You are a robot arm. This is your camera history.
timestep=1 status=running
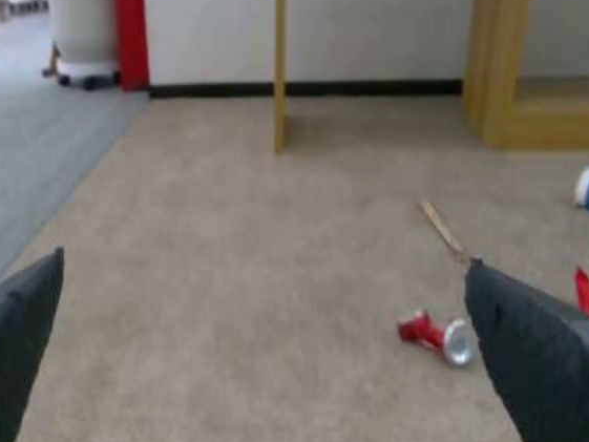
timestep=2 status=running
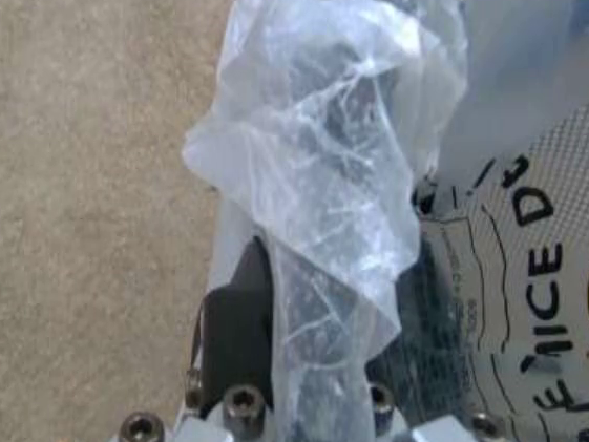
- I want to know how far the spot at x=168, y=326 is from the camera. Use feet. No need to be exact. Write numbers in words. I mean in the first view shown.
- Three feet.
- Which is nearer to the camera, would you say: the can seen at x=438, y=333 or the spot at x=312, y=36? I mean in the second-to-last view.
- The can seen at x=438, y=333.
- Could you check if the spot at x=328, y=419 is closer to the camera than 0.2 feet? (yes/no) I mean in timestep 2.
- No.
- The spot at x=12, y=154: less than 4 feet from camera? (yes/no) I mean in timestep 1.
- No.
